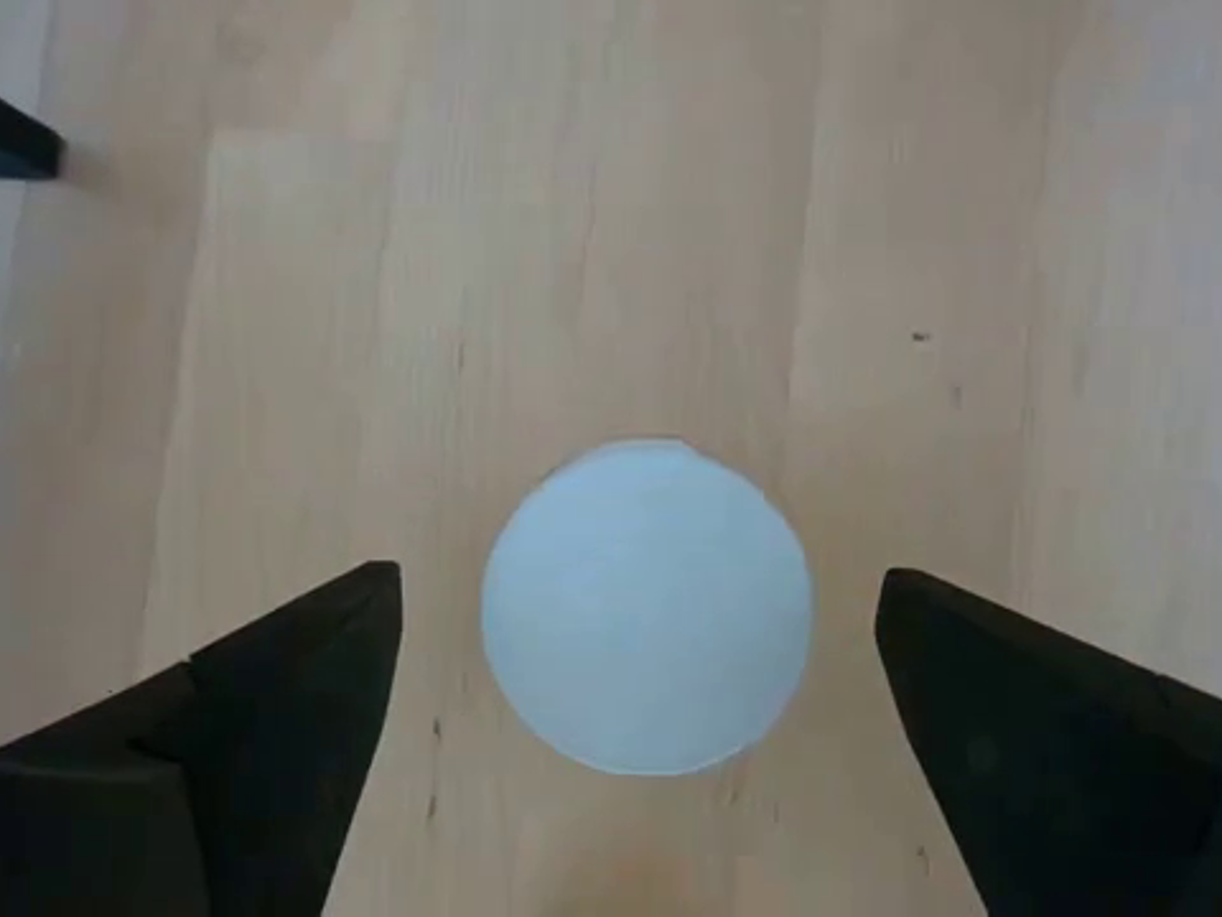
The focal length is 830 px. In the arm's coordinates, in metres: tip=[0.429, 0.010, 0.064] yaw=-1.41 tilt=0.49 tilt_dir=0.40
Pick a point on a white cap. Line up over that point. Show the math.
White cap: pixel (650, 607)
Going straight down, the gripper lands at: (644, 609)
Gap right in the picture ≈ 0.001 m
Gap up in the picture ≈ 0.000 m
Picture right, in the arm's axes = (cos(yaw), sin(yaw)) = (cos(-1.41), sin(-1.41)) = (0.160, -0.987)
Picture up, in the arm's axes = (-sin(yaw), cos(yaw)) = (0.987, 0.160)
Move = gap right * picture right + gap up * picture up = 0.001 * (0.160, -0.987) + 0.000 * (0.987, 0.160) = (0.000, -0.001) m
Goal = tip + move = (0.429, 0.010) + (0.000, -0.001) = (0.429, 0.009) m
Length of the move = sqrt(0.000^2 + (-0.001)^2) = 0.001 m
Lined up before the move (within 0.02 m)? 0.001 < 0.02, so yes
